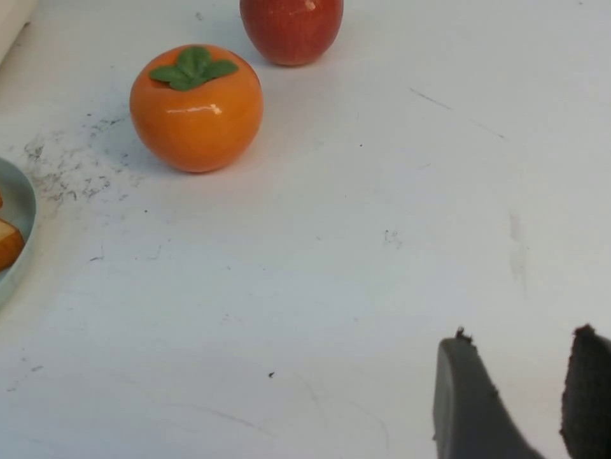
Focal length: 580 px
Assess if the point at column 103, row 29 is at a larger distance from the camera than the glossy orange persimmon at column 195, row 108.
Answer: yes
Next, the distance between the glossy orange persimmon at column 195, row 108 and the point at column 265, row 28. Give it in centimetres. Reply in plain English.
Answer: Measured in 3D, the distance from the glossy orange persimmon at column 195, row 108 to the point at column 265, row 28 is 14.3 cm.
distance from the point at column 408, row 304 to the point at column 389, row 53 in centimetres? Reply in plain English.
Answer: The point at column 408, row 304 and the point at column 389, row 53 are 27.8 cm apart.
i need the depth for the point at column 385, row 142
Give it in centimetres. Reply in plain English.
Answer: The depth at the point at column 385, row 142 is 39.3 cm.
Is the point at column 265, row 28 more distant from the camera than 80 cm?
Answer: no
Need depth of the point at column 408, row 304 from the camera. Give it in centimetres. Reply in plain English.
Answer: As far as I can tell, the point at column 408, row 304 is 28.5 cm from the camera.
